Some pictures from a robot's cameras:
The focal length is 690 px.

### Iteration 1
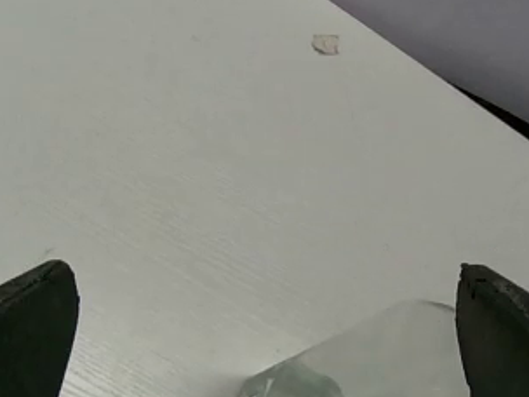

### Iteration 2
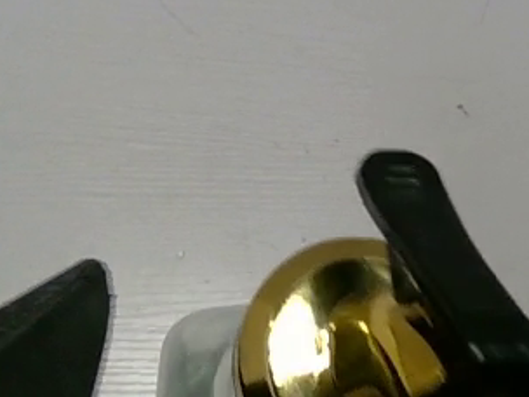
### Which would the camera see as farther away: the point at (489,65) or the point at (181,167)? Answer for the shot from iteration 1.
Comparing the point at (181,167) and the point at (489,65), the more distant object is the point at (489,65).

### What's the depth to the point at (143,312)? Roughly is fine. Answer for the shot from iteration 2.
The distance from the camera to the point at (143,312) comes out to 349mm.

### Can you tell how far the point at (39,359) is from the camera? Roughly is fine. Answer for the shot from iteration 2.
The point at (39,359) has a depth from the camera of 112mm.

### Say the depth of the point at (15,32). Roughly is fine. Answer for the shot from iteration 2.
Along the camera's viewing axis, the point at (15,32) is 402mm out.

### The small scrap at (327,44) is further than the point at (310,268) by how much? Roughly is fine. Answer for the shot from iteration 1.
The camera's distance to the small scrap at (327,44) is greater than its distance to the point at (310,268) by 102mm.

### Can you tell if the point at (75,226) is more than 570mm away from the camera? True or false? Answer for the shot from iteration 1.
false

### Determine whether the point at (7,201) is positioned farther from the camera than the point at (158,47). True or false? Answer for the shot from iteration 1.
false

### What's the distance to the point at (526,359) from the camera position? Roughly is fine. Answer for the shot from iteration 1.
The picture puts the point at (526,359) at a depth of 102mm.

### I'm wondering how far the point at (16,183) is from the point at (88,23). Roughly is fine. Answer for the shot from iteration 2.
The vector from the point at (88,23) to the point at (16,183) has a length of 110mm.

